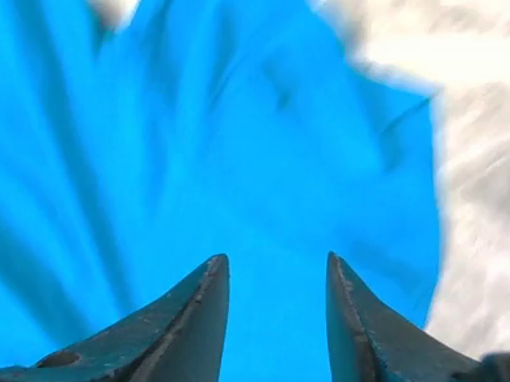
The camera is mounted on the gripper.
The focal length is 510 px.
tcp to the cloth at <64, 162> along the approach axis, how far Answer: 4.6 inches
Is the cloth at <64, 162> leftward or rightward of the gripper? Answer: Left
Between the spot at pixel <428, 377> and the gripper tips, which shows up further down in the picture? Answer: The spot at pixel <428, 377>
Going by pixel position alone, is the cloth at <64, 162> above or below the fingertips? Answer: Above
